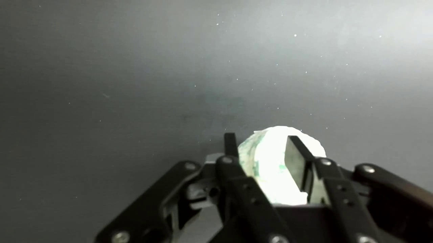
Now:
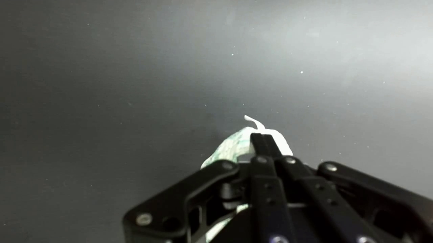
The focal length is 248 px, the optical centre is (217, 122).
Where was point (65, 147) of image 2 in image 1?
[36, 158]
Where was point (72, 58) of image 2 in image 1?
[26, 50]
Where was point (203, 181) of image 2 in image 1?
on the gripper
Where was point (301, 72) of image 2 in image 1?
[294, 35]
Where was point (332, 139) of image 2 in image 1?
[334, 104]
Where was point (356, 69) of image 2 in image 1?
[351, 25]
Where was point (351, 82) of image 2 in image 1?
[347, 40]
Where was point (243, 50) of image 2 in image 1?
[229, 18]
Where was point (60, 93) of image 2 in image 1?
[19, 95]
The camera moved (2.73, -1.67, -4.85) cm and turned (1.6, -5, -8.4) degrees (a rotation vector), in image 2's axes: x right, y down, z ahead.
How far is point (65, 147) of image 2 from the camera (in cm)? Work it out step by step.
In image 1: (36, 158)
Lens distortion: small
With the camera's turn undone = (36, 158) rotated by (-1.6, 5, 8.4) degrees = (63, 139)
Disparity in y = 139 - 147 = -8 px, too small to triangulate
Depth by eye ≈ 43.1 cm
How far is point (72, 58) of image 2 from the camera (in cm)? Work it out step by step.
In image 1: (26, 50)
Lens distortion: small
With the camera's turn undone = (26, 50) rotated by (-1.6, 5, 8.4) degrees = (71, 38)
Disparity in y = 38 - 58 = -20 px
Pixels from centre = 38 - 122 = -84 px
Depth = (focal length · move down - pixels from centre · move ahead) / disparity = (248 · (-1.67) - (-84) · (-4.85)) / (-20) = (-414.16 - 407.4) / (-20) = -821.56 / (-20) = 41.1 cm
